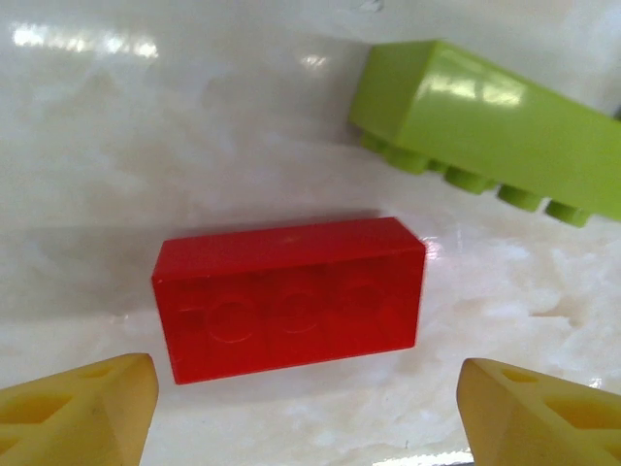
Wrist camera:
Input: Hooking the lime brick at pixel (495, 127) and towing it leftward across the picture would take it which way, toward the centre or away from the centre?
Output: Toward the centre.
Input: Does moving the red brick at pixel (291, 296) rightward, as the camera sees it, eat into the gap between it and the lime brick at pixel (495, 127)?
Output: Yes.
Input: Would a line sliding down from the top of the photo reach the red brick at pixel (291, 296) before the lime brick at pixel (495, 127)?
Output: No.
